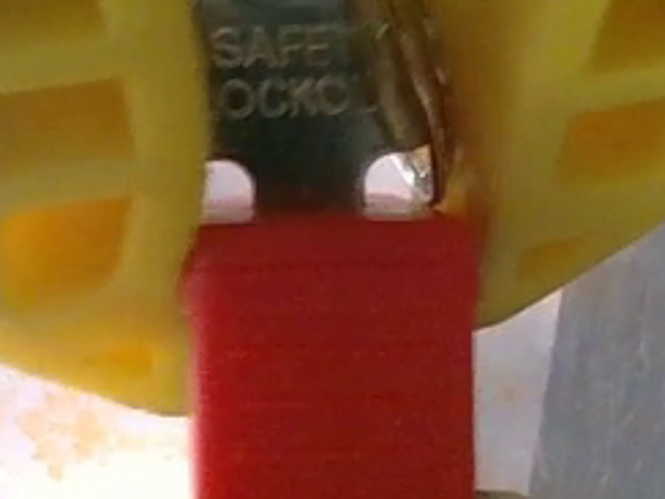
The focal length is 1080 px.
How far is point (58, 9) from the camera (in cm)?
5.7
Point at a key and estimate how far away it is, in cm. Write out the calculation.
Pixel: (322, 320)
Endpoints: (198, 354), (474, 348)
Span in the image = sqrt((474 - 198)**2 + (354 - 348)**2) = 276 px
Actual span ~ 1.9 cm
Depth = focal length * actual span / span in the image = 1080 * 1.9 / 276 = 7.4 cm
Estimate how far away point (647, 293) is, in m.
0.508
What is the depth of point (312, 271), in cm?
7.4
